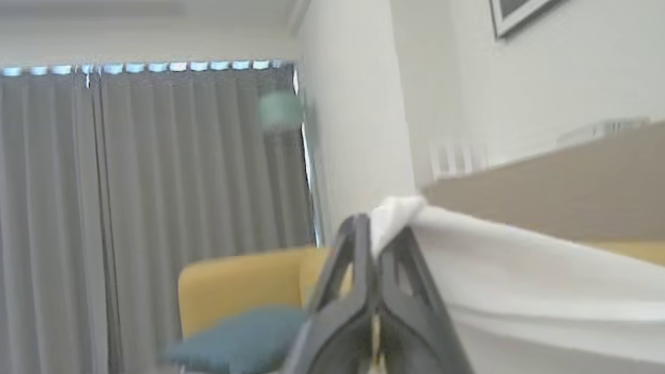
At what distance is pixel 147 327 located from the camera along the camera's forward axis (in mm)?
3534

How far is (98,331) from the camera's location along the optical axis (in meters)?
3.419

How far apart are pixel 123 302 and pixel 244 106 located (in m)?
1.604

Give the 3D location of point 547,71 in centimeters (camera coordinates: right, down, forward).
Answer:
(67.0, -36.1, 153.9)

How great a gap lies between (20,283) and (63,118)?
1.111 m

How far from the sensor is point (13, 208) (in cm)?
342.1

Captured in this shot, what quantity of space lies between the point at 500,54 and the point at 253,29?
8.244 ft

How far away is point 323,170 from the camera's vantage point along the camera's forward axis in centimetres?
344.3

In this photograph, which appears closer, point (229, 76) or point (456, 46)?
point (456, 46)

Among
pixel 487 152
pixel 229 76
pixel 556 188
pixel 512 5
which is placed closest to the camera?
pixel 556 188

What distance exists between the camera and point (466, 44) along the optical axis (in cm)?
201.8

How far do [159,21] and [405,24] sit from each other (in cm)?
227.9

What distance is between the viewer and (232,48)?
3.824 metres

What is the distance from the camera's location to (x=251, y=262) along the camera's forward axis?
2896 mm

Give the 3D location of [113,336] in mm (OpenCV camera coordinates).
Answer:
(-1446, 993, 3471)

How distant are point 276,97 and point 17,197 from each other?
180.2cm

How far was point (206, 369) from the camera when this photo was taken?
1671 mm

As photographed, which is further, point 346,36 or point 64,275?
point 64,275

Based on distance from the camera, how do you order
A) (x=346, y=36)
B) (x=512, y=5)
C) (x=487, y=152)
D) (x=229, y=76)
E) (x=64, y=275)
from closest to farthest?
(x=512, y=5) → (x=487, y=152) → (x=346, y=36) → (x=64, y=275) → (x=229, y=76)

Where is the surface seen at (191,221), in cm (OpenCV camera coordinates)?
(-98.9, 24.6, 368.9)

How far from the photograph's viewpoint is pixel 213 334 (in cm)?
179.4

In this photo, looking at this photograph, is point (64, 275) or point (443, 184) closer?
point (443, 184)

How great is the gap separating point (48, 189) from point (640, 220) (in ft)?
11.599
